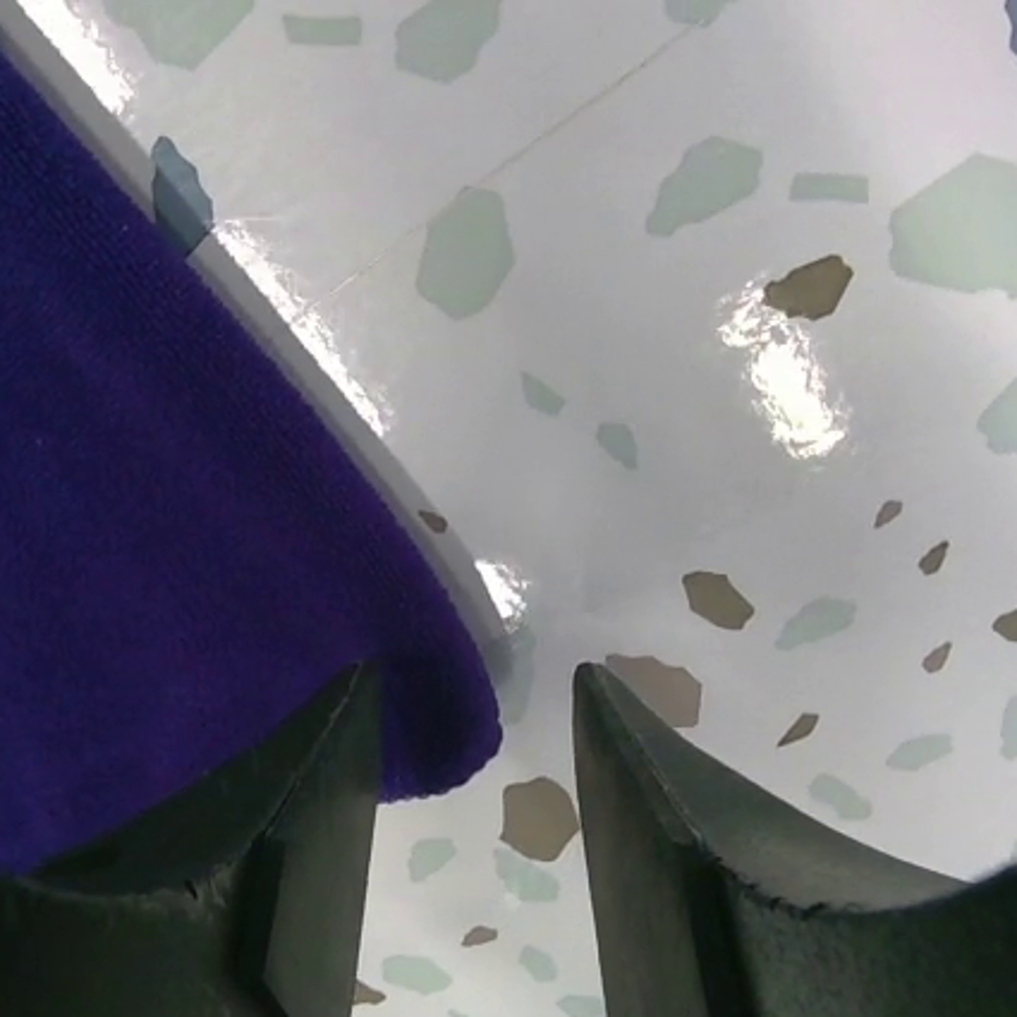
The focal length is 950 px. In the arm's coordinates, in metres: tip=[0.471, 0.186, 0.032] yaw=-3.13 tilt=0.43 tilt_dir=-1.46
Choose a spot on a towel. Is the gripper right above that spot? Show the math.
Towel: at (41, 549)
Spot straight below the gripper: (479, 637)
Offset right in the picture ≈ -0.074 m
Offset up in the picture ≈ 0.015 m
Picture right, in the arm's axes = (cos(yaw), sin(yaw)) = (cos(-3.13), sin(-3.13)) = (-1.000, -0.012)
Picture up, in the arm's axes = (-sin(yaw), cos(yaw)) = (0.012, -1.000)
Move = offset right × picture right + offset up × picture up = -0.074 × (-1.000, -0.012) + 0.015 × (0.012, -1.000) = (0.074, -0.014) m
Goal = tip + move = (0.471, 0.186) + (0.074, -0.014) = (0.545, 0.172) m
Length of the move = √(0.074² + (-0.014)²) = 0.075 m
Lined up (within 0.02 m)? 0.075 ≥ 0.02, so no
